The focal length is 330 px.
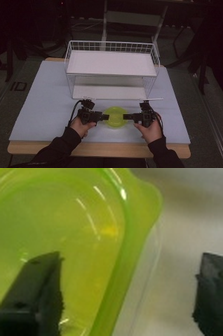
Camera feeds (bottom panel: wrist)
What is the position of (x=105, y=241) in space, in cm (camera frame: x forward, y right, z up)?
(11.1, -0.2, 0.3)

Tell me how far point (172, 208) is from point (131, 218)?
78 mm

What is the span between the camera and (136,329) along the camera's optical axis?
165 millimetres

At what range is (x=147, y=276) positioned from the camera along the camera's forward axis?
169 millimetres

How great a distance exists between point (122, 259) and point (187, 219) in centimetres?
8.0

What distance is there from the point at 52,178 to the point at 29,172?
0.044 ft

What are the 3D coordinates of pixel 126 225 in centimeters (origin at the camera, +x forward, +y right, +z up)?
(9.9, 0.4, 0.8)

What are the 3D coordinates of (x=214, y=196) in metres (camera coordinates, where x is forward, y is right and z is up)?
(0.162, 0.049, 0.026)

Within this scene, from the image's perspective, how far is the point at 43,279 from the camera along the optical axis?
0.084 metres

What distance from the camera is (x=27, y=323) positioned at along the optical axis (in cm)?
6.8

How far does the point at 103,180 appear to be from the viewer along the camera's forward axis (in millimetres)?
110

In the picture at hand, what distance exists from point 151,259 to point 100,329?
0.079m

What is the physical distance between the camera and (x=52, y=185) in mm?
132

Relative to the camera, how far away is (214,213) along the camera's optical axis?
0.525 feet

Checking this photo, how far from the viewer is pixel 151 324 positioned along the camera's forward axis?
16.2cm

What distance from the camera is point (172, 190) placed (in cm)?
17.4
